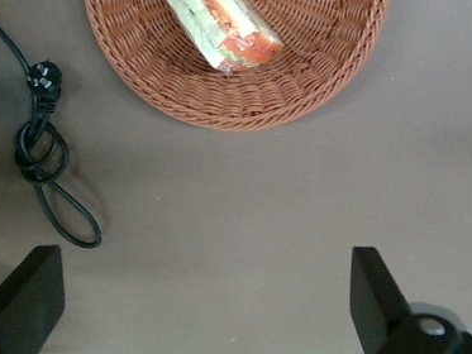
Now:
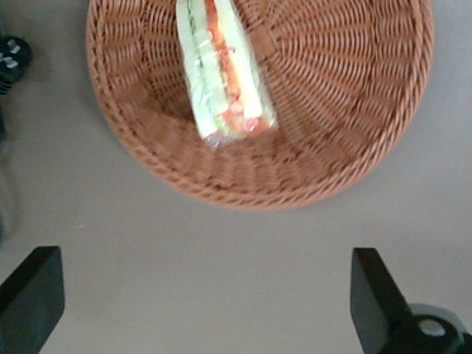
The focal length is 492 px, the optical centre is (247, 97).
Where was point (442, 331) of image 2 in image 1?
on the gripper
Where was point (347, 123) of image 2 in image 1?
[340, 16]
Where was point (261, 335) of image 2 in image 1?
[346, 231]
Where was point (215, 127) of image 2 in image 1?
[222, 55]
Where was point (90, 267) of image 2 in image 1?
[180, 228]
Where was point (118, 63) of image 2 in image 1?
[129, 46]
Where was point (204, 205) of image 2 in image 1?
[250, 134]
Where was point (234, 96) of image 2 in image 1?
[227, 24]
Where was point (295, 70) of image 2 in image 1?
out of view
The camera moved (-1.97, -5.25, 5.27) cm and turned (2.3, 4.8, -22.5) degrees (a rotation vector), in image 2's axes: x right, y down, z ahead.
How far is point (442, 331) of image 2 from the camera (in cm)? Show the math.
In image 1: it moves with the camera, so can't triangulate
Depth ≈ 10.1 cm
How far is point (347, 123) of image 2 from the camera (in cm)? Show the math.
In image 1: (340, 16)
Lens distortion: small
Without the rotation = (340, 16) rotated by (-2.3, -4.8, 22.5) degrees = (318, 70)
Parallax in y = 70 - 123 = -53 px
Pixels from centre = 70 - 97 = -27 px
Depth = (focal length * move down - pixels from centre * move ahead) / parallax = (492 * (-5.25) - (-27) * 5.27) / (-53) = (-2583 - (-142.29)) / (-53) = -2440.71 / (-53) = 46.1 cm
